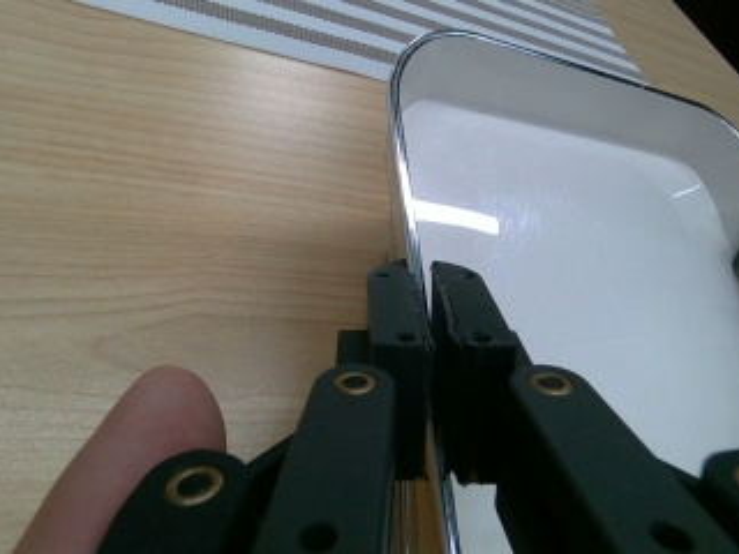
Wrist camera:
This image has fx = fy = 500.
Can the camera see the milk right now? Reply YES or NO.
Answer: NO
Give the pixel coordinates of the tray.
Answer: x=583, y=264
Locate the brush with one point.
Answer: I don't see the brush anywhere in the frame.
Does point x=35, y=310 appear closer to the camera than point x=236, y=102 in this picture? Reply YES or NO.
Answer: YES
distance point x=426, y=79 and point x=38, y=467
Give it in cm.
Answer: Roughly 14.7 cm
